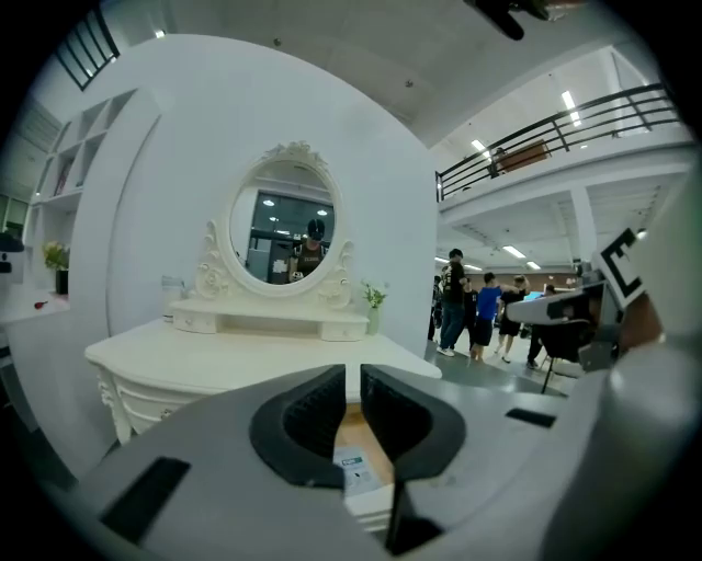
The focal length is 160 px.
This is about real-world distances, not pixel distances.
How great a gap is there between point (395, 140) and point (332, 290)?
1041 mm

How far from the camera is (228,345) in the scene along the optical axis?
0.409 metres

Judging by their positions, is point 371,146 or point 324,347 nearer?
point 324,347

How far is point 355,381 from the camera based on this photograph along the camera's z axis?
1.121 feet

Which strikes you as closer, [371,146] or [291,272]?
[291,272]

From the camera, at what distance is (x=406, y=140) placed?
90.6 cm

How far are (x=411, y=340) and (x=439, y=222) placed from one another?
3.109 m

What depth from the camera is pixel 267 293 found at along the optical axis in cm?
60.8

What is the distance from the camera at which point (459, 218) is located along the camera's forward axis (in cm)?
268.5

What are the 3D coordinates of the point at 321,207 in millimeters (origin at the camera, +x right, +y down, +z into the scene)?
(-145, -345, 727)

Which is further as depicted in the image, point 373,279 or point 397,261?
point 397,261

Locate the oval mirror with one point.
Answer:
(283, 232)

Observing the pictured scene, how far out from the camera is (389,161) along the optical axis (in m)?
0.846

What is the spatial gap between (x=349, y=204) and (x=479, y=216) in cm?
294.8

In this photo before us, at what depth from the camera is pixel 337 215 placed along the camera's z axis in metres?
0.713

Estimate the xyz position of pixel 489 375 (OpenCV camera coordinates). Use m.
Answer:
(1.924, 1.330, 1.736)

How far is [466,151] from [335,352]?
6.243m

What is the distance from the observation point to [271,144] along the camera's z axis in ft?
1.948
